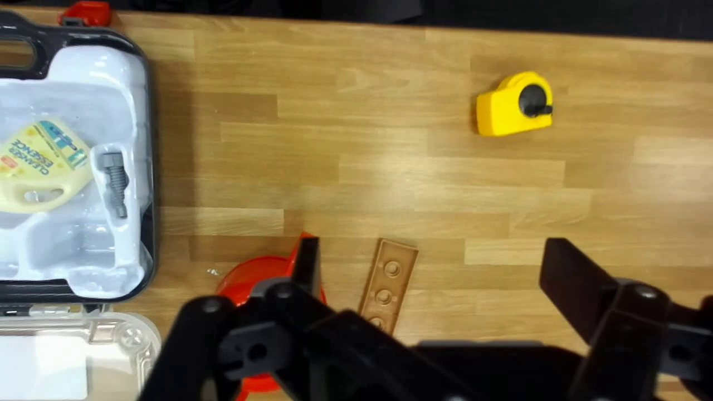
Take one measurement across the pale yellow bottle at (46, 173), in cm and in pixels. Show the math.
Actual span ≈ 7.3 cm
Edge pixels: (46, 120), (46, 210)
Span in the image = 210 − 120 = 90 px
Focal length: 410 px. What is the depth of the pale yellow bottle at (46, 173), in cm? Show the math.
Depth = focal length × actual span ÷ span in the image = 410 × 7.3 ÷ 90 = 33.3 cm
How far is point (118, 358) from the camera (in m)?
0.412
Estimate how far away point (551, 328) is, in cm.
44.8
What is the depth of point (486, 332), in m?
0.443
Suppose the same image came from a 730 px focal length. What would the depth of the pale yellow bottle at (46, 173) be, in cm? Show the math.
Depth = focal length × actual span ÷ span in the image = 730 × 7.3 ÷ 90 = 59.2 cm
